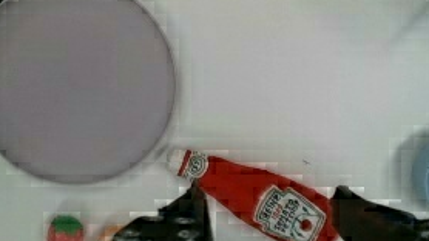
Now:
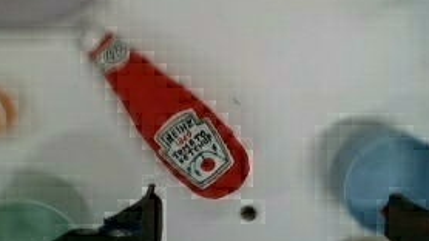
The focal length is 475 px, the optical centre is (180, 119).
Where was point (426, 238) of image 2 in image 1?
on the gripper
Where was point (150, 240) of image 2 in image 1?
on the gripper
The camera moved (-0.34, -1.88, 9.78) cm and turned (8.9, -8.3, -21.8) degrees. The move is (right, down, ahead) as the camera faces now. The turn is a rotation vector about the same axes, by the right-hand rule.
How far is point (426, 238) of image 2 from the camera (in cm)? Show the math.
Same point in image 1: it moves with the camera, so can't triangulate
Estimated depth ≈ 14.6 cm
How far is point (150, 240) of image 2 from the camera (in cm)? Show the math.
Same point in image 1: it moves with the camera, so can't triangulate
Estimated depth ≈ 12.1 cm
